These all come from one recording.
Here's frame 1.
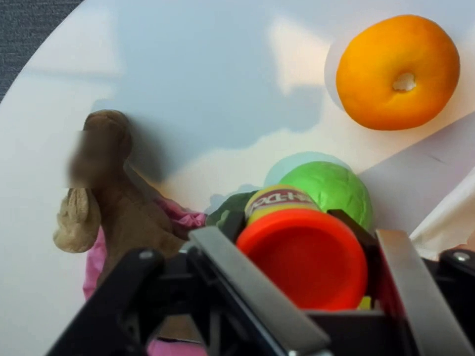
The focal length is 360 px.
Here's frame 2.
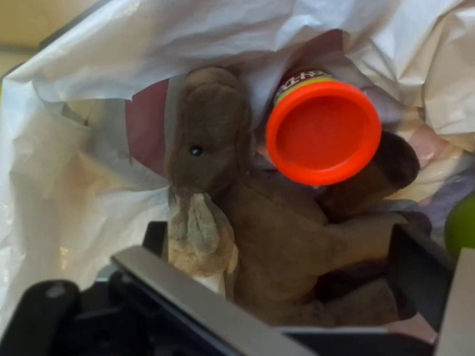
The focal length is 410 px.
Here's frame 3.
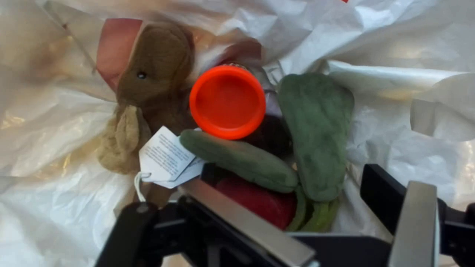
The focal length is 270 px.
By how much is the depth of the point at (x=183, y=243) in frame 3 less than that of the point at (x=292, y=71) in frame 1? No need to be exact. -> 18 cm.
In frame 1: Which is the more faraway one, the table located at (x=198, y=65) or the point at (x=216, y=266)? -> The table located at (x=198, y=65).
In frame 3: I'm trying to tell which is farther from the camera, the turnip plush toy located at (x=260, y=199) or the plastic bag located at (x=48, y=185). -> The plastic bag.
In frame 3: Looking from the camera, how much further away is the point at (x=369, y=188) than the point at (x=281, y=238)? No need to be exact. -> 7 cm.
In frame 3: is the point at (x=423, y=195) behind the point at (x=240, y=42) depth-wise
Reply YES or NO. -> NO.
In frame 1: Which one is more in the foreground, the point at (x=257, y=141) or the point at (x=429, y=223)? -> The point at (x=429, y=223).
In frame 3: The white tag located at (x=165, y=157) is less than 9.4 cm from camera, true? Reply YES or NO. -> NO.
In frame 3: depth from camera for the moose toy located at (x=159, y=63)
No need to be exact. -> 18 cm.
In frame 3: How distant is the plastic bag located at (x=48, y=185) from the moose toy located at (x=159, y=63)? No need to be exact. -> 14 cm.
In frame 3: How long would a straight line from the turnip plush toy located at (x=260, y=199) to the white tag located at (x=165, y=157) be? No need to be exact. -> 7 cm.
